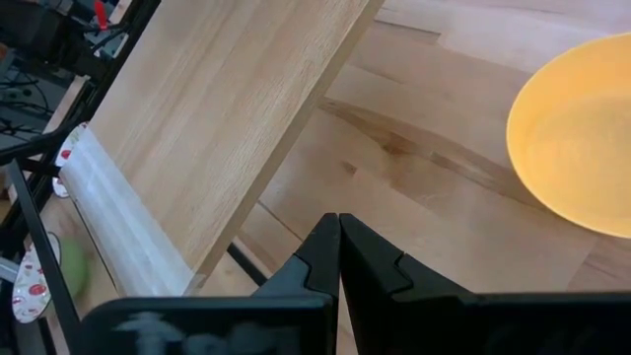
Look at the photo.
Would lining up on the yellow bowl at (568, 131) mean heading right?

Yep.

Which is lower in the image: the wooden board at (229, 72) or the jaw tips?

In the image, the jaw tips appear lower than the wooden board at (229, 72).

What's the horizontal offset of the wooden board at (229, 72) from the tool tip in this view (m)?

Seen from the wrist camera, the wooden board at (229, 72) is offset from the fingertips by 0.06 meters left.

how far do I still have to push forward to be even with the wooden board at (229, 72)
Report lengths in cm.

The gripper's remaining advance to be level with the wooden board at (229, 72) is 11 centimeters.

